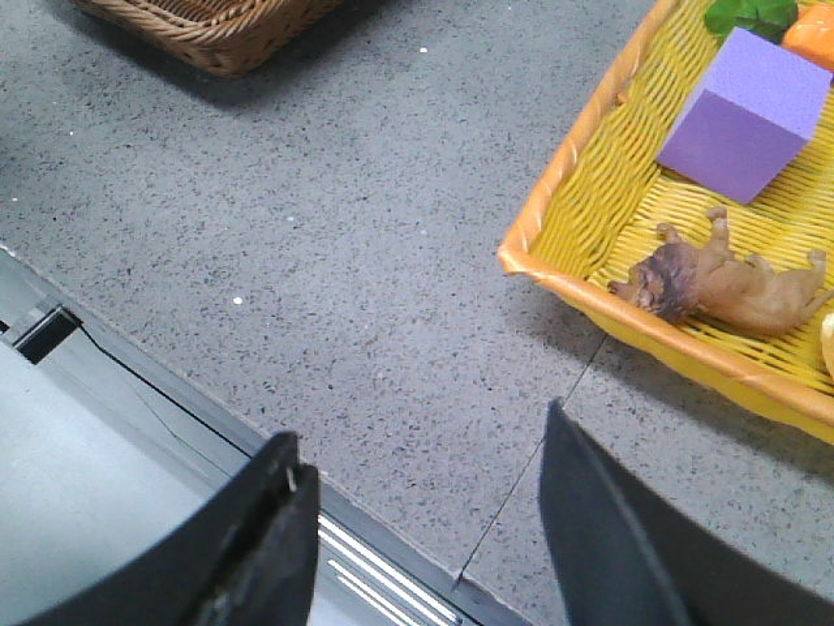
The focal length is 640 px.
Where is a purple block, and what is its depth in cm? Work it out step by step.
Location: (751, 114)
Endpoints: (694, 91), (802, 147)
Apparent size = √((802 - 694)² + (147 - 91)²) = 122 px
Actual size ≈ 6.1 cm
Depth = focal length · actual size / apparent size = 640 · 6.1 / 122 = 32.0 cm
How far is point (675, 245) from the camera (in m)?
0.324
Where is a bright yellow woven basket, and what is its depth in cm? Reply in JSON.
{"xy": [597, 202], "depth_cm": 34.3}
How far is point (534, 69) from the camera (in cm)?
46.1
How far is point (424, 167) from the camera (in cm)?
40.9
